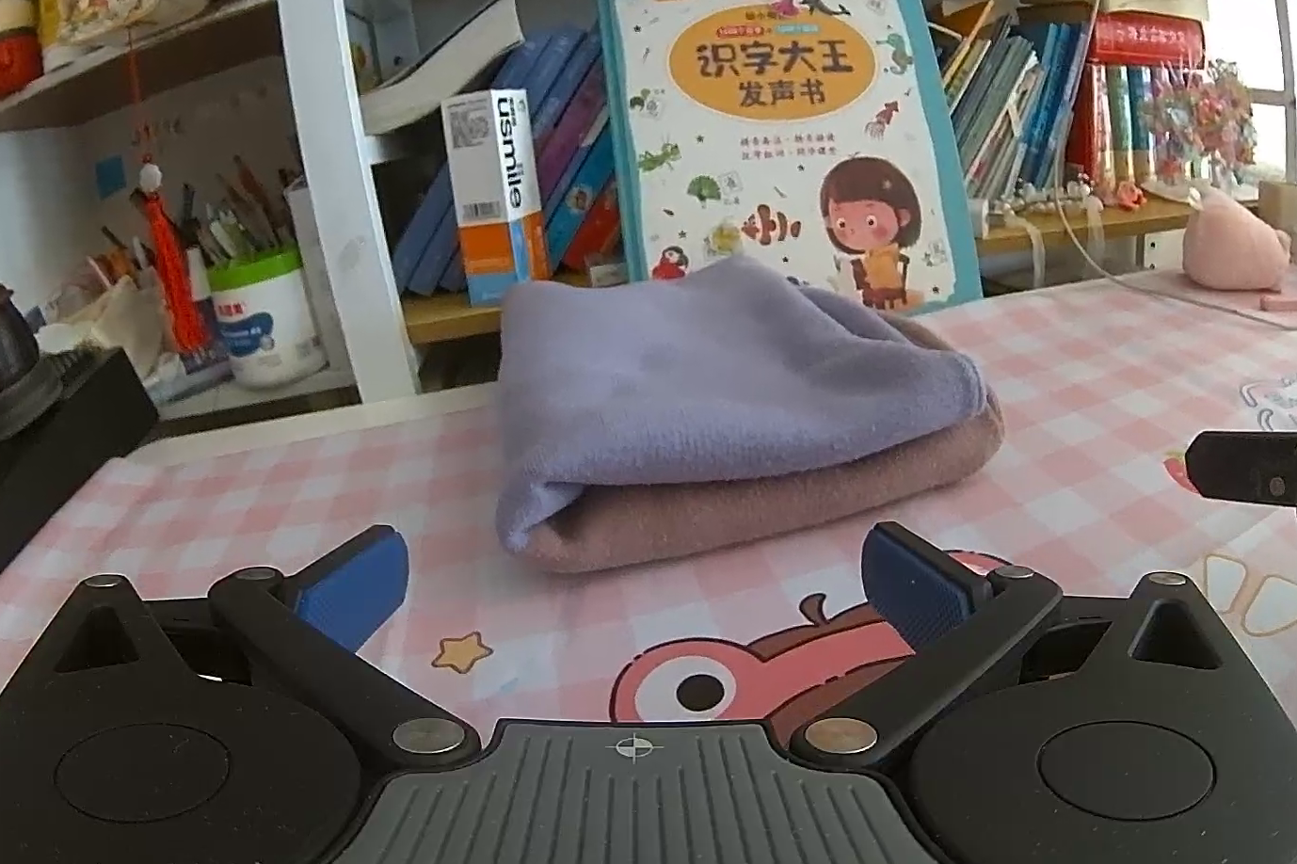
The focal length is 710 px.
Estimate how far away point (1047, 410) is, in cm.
30.8
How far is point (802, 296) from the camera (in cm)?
34.1
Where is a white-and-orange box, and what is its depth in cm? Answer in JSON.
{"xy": [491, 153], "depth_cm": 43.6}
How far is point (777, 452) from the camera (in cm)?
23.2
